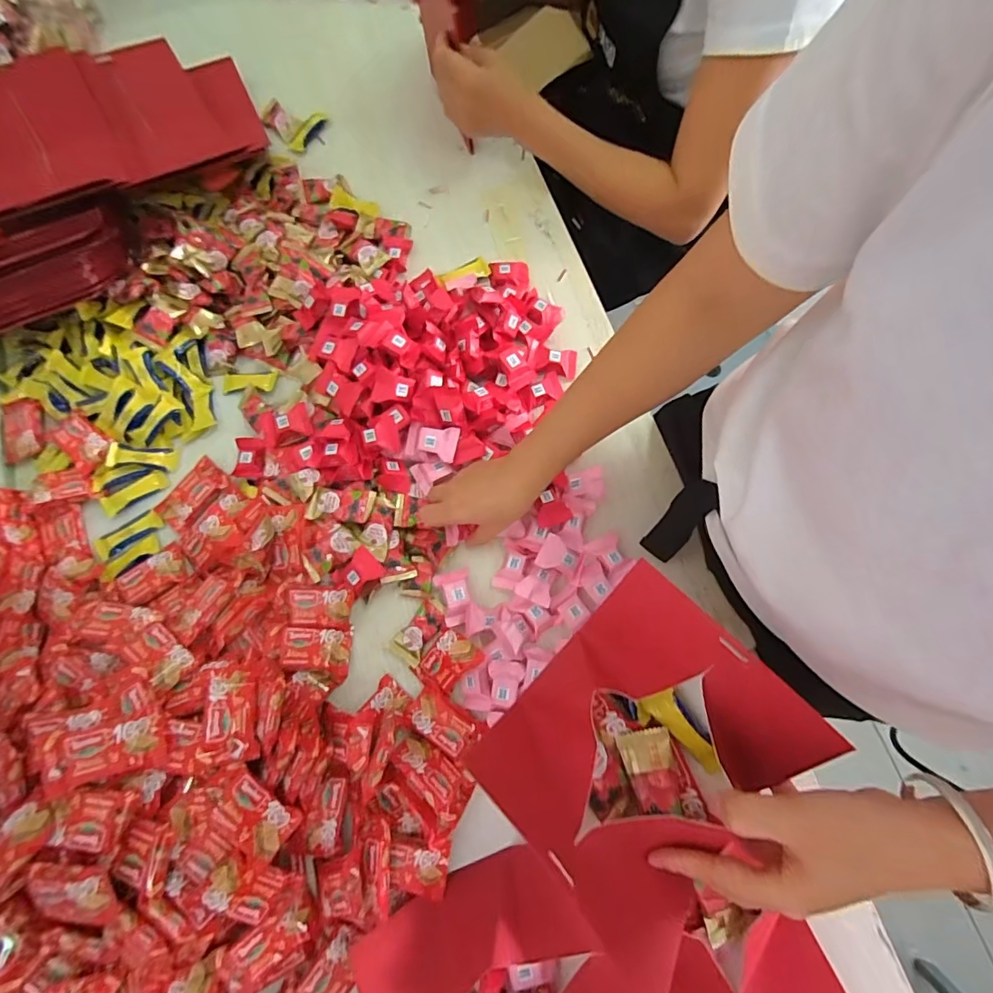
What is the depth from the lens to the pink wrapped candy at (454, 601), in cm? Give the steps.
Edges: (449, 572), (462, 623)
Physical size across the line of sight ≈ 5.2 cm
Apparent size = √((462 − 449)² + (623 − 572)²) = 53 px
Focal length ≈ 490 px
Depth = focal length × physical size / apparent size = 490 × 5.2 / 53 = 48.1 cm
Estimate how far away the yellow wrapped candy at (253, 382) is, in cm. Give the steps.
Edges: (222, 384), (277, 380)
Physical size across the line of sight ≈ 6.3 cm
Apparent size = √((277 − 222)² + (384 − 380)²) = 55 px
Depth = focal length × physical size / apparent size = 490 × 6.3 / 55 = 56.1 cm
